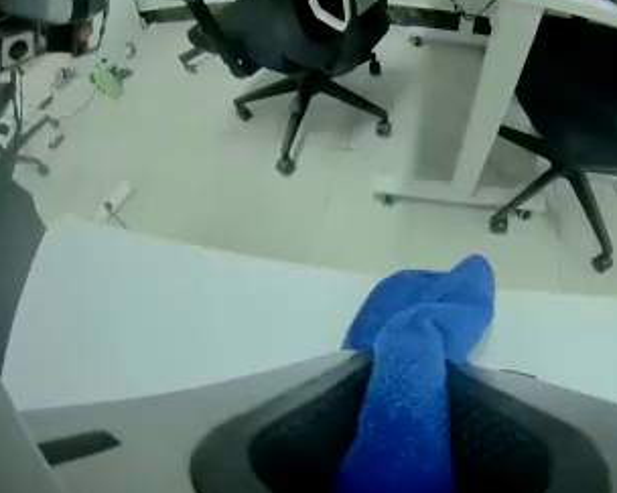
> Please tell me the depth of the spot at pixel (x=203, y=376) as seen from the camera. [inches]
6.6
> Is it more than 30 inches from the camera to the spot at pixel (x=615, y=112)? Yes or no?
no
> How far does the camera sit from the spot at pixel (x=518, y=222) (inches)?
33.1
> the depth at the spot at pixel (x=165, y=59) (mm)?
1664
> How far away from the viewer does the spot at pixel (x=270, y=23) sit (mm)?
670
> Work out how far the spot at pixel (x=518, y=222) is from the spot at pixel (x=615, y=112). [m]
0.535
